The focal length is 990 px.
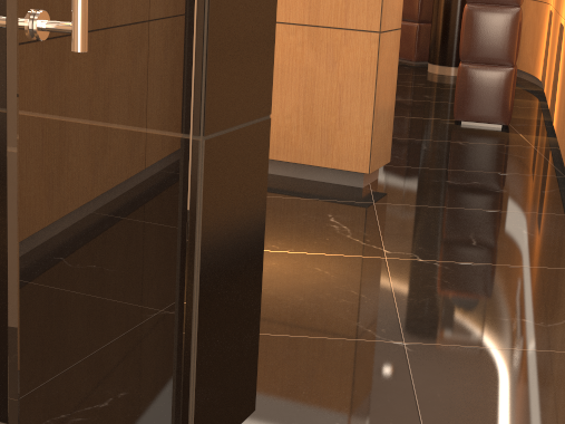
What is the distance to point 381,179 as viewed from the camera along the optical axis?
6.15m

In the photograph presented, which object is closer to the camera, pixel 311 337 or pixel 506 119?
pixel 311 337

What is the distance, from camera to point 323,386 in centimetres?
325

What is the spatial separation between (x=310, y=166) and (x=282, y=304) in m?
2.15

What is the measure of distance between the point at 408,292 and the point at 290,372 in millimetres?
974

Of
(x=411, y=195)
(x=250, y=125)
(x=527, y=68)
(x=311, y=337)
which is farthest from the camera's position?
(x=527, y=68)

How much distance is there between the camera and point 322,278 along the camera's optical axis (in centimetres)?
428

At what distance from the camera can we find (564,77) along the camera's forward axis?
7.15 meters

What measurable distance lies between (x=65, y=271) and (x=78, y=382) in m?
0.24

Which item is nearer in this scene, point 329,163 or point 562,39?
point 329,163

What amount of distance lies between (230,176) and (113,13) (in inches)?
31.3

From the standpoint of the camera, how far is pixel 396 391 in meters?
3.24

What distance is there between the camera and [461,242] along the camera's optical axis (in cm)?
490

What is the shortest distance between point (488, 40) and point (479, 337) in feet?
15.6

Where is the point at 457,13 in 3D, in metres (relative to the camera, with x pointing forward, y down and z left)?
(11.27, -2.29, -2.02)

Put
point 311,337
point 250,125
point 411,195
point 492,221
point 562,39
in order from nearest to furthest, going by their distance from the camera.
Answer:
point 250,125, point 311,337, point 492,221, point 411,195, point 562,39

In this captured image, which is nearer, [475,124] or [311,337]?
[311,337]

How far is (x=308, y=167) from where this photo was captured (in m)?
6.01

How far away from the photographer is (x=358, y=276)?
433cm

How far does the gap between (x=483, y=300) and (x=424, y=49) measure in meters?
8.60

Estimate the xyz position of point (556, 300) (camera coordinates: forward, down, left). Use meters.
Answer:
(4.15, 0.37, -1.16)

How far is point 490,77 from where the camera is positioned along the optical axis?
804 cm

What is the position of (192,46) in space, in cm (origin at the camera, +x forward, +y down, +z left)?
(228, -38, 21)
